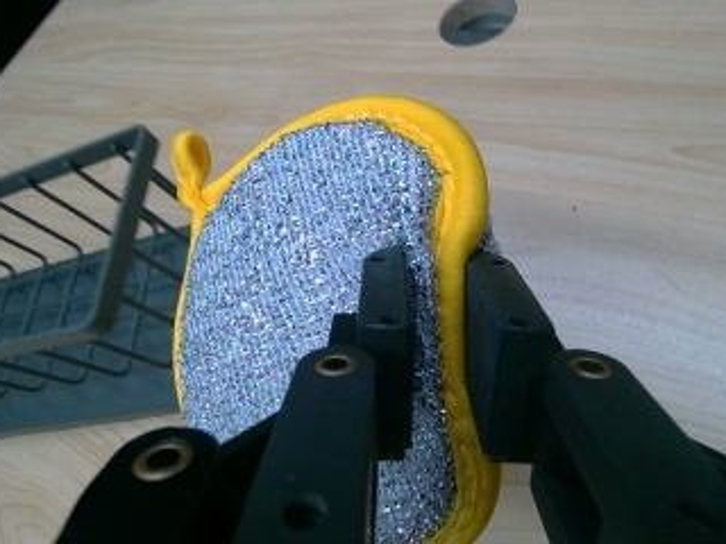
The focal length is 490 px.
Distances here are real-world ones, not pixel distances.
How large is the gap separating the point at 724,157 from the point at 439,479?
204 millimetres

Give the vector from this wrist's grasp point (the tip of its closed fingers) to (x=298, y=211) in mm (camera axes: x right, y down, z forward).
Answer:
(-32, -21, 12)

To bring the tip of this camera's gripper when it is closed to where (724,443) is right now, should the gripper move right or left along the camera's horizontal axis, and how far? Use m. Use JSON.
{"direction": "right", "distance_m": 0.111}

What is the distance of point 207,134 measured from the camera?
367 mm

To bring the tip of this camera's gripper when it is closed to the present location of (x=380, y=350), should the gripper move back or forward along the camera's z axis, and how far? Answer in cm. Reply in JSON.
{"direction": "back", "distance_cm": 3.5}

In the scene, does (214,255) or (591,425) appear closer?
(591,425)

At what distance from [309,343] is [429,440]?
0.117 ft

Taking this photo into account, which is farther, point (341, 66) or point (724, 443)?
point (341, 66)

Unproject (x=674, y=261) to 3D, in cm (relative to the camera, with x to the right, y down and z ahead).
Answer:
(12.9, -0.4, 19.6)

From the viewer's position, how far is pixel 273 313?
0.401 feet

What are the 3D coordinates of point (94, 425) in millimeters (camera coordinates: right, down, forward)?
(-150, 86, 285)

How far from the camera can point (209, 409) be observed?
133mm

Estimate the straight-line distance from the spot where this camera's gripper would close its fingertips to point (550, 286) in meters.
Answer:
0.122

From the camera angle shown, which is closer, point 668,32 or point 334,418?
point 334,418

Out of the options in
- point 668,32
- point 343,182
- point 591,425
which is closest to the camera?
point 591,425

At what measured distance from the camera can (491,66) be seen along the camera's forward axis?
28.5 centimetres

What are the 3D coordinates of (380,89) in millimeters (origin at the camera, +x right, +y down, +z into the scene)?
(11, -116, 314)

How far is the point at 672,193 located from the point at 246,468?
0.712 ft

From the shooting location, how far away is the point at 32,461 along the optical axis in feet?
0.965

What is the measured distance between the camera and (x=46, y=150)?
454 mm

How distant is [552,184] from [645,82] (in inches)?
2.86

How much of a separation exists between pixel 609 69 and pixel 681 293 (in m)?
0.131

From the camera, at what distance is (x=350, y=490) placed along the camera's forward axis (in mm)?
51

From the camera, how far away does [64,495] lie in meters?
0.275

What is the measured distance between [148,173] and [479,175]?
14.6cm

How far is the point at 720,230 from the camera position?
194 mm

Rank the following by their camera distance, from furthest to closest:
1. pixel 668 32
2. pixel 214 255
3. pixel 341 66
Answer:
pixel 341 66
pixel 668 32
pixel 214 255
